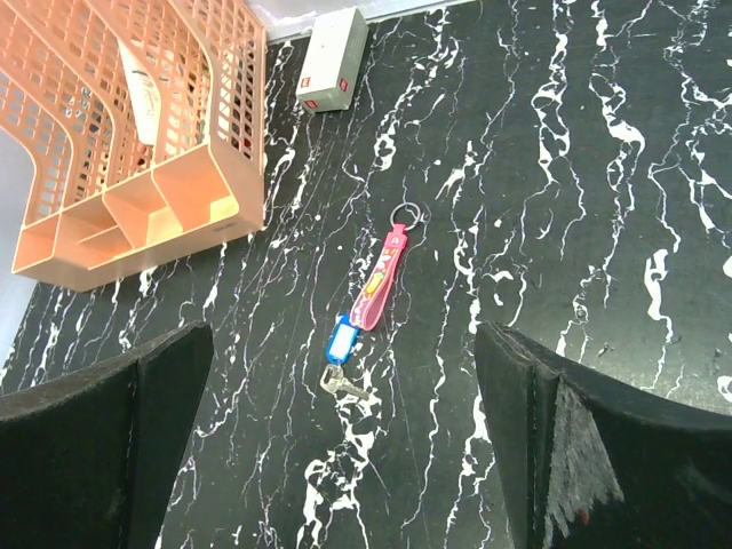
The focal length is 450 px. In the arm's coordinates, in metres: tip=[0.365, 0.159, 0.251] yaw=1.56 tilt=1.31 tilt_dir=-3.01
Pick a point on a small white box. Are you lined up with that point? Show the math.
Small white box: pixel (326, 85)
Spot straight below the gripper: (496, 405)
Gap right in the image ≈ -0.129 m
Gap up in the image ≈ 0.339 m
Image right, in the arm's axes = (cos(yaw), sin(yaw)) = (cos(1.56), sin(1.56)) = (0.011, 1.000)
Image up, in the arm's axes = (-sin(yaw), cos(yaw)) = (-1.000, 0.011)
Move = gap right × image right + gap up × image up = -0.129 × (0.011, 1.000) + 0.339 × (-1.000, 0.011) = (-0.340, -0.125) m
New position = tip + move = (0.365, 0.159) + (-0.340, -0.125) = (0.025, 0.034) m
Length of the move = √((-0.340)² + (-0.125)²) = 0.362 m
Lined up (within 0.02 m)? 0.362 ≥ 0.02, so no
